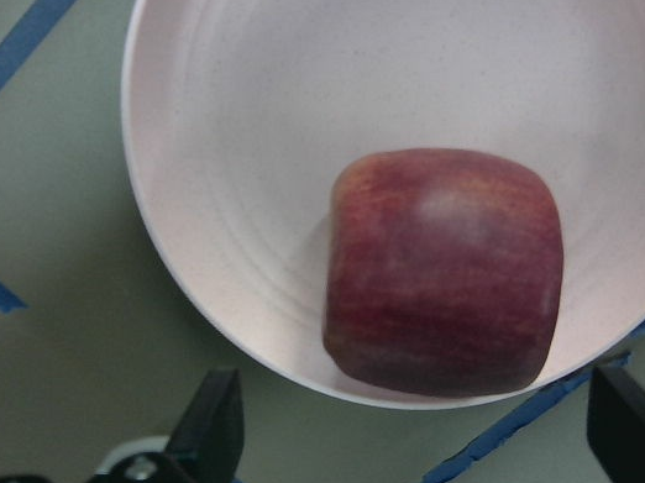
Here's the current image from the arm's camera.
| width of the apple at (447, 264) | 62 millimeters. |
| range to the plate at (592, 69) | 198 millimeters. |
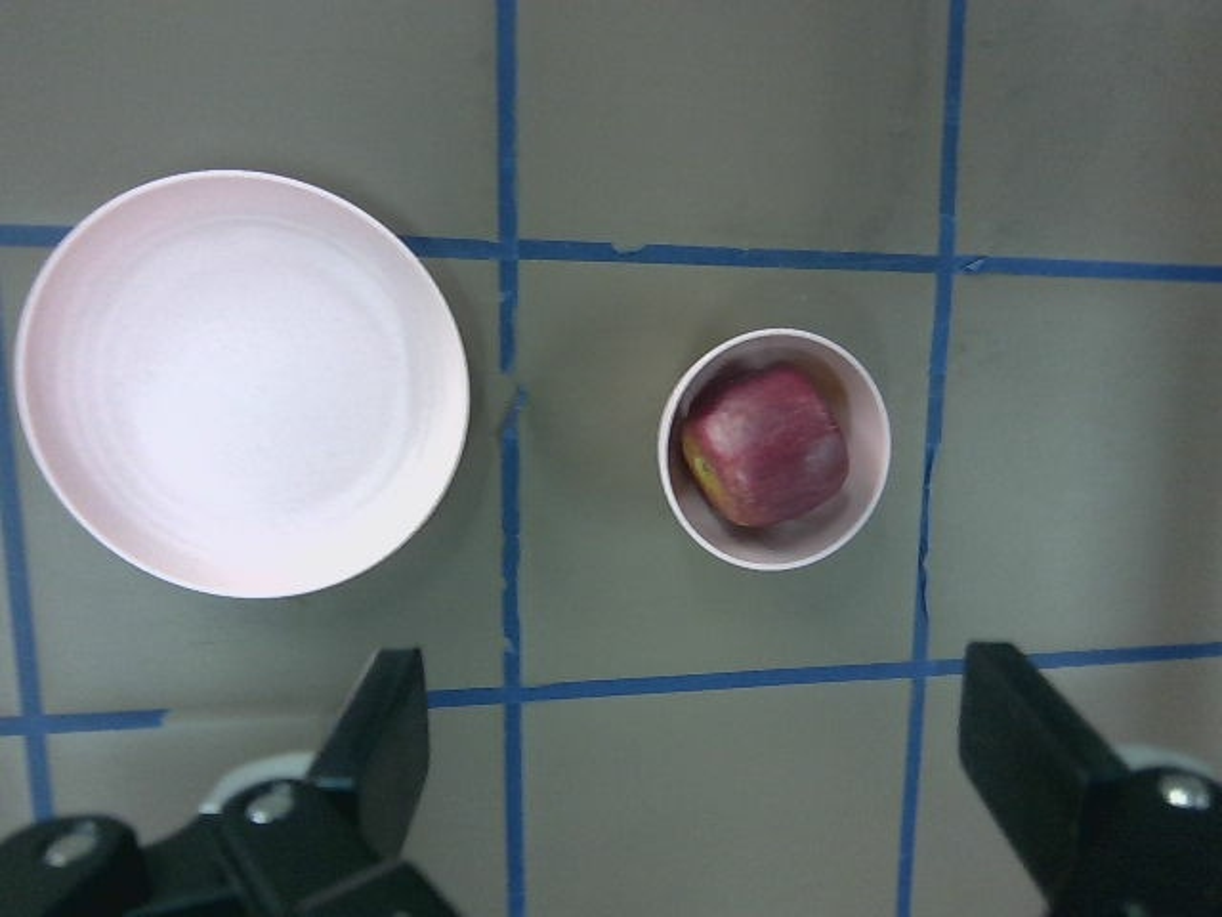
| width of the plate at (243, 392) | 201 millimeters. |
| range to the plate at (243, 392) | 435 millimeters. |
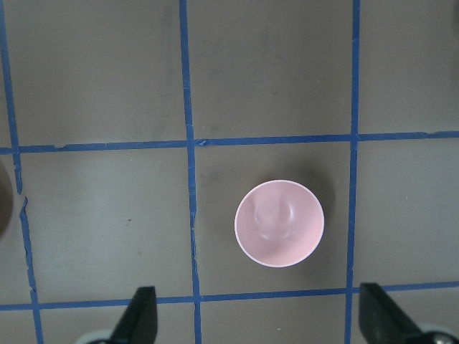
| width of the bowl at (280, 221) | 119 millimeters. |
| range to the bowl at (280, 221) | 493 millimeters. |
